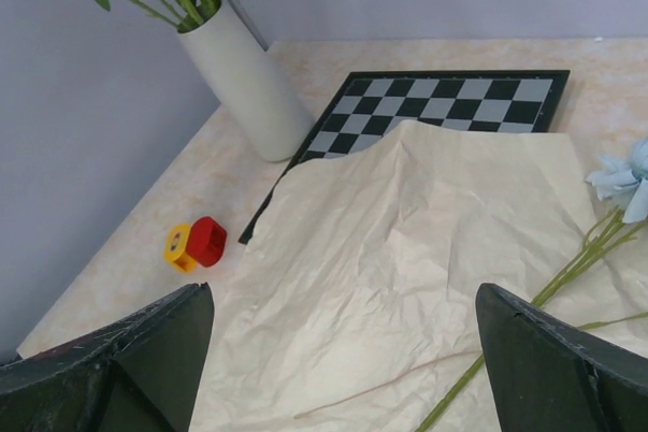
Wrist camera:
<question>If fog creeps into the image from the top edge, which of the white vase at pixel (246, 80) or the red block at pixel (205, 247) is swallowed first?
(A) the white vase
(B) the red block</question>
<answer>A</answer>
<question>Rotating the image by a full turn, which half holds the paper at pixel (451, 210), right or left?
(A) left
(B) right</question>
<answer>B</answer>
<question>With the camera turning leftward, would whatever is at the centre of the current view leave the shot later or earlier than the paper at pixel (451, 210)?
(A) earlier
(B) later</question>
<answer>B</answer>
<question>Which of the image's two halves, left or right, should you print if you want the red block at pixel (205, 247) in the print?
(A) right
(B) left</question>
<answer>B</answer>
